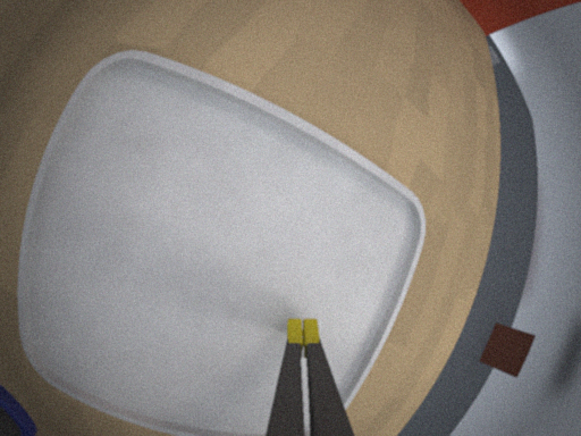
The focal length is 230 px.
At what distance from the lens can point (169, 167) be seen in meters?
0.117

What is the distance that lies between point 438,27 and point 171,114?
40.7 cm

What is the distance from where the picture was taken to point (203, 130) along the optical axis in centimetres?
12.2

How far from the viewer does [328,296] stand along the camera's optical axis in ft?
0.508

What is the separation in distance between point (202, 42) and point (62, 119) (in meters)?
0.107

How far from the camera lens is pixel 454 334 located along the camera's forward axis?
0.237 metres

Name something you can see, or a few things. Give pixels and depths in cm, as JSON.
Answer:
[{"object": "tray", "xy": [203, 250], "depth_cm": 12.5}]

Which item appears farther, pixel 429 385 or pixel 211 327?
pixel 429 385

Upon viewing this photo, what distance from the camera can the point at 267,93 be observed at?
0.137 metres

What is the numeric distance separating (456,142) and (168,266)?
1.025 feet

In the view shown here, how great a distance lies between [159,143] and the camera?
0.114 metres

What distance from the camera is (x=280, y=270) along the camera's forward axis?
14.2 centimetres

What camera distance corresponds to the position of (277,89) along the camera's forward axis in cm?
13.9

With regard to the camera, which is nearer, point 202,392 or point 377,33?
point 202,392

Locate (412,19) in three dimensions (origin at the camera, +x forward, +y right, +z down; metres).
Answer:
(0.195, 0.166, -0.269)

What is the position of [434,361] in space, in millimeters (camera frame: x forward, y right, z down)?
(224, 195, 195)

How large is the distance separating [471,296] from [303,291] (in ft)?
0.921

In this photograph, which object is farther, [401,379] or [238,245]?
[401,379]
